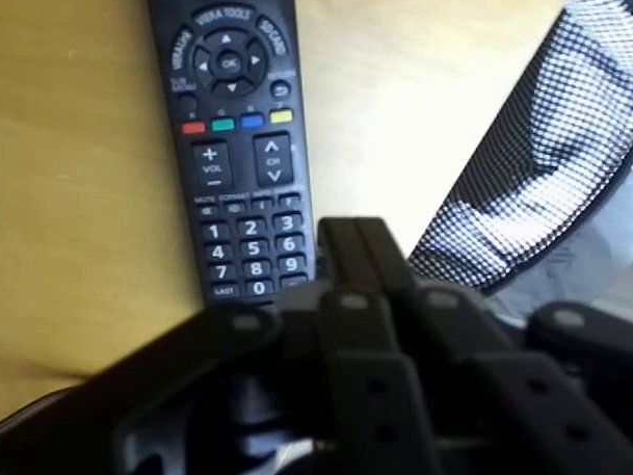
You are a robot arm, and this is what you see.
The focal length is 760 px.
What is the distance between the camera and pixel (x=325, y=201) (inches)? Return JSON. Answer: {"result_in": 12.7}
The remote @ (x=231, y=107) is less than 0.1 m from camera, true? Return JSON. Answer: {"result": false}
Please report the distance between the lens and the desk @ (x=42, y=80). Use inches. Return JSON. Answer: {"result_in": 10.8}
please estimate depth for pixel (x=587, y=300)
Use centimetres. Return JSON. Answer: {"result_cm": 100.2}
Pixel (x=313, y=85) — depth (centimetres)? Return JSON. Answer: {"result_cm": 29.1}
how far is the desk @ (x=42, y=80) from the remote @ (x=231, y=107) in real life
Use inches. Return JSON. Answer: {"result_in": 2.9}
